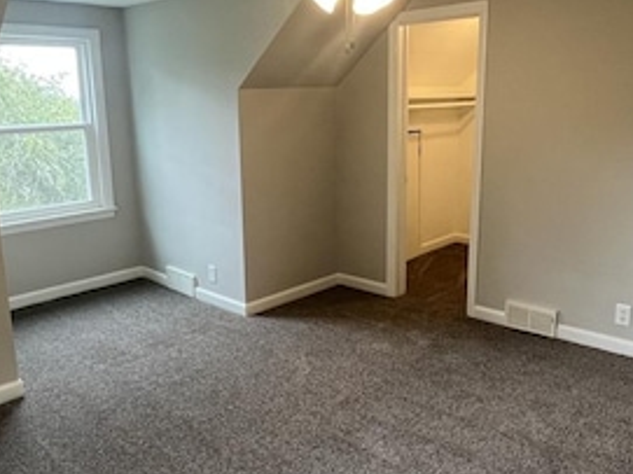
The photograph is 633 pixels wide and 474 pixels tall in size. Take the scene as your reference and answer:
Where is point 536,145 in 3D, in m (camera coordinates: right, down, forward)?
(1.28, -0.54, 3.66)

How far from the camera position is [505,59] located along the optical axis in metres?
3.65

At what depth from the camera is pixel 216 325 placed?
412 cm

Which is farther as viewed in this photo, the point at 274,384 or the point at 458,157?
the point at 458,157

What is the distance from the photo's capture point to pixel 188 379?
10.9ft

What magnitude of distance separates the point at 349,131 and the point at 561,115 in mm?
1577

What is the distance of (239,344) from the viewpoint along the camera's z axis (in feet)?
12.5

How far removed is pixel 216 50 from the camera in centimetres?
399

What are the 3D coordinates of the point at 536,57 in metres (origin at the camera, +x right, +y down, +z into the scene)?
(1.25, -1.03, 3.54)

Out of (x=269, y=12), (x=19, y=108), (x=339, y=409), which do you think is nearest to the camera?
(x=339, y=409)

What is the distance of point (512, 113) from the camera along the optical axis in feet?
12.1

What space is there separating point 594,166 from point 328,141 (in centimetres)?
191

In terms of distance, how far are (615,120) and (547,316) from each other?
1.21m

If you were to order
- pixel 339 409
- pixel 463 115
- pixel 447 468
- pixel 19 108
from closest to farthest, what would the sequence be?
1. pixel 447 468
2. pixel 339 409
3. pixel 19 108
4. pixel 463 115

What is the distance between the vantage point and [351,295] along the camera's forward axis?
471 centimetres

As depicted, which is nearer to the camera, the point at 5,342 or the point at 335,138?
the point at 5,342

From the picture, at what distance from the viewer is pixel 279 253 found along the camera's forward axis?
444 cm

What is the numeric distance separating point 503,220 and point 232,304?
75.4 inches

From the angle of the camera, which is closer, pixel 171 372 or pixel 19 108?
pixel 171 372

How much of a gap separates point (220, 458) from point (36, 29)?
324cm

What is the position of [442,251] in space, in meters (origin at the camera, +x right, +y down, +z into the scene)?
(1.15, 0.12, 5.74)

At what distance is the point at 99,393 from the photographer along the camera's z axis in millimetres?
3182

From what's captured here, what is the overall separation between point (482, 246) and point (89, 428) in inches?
100
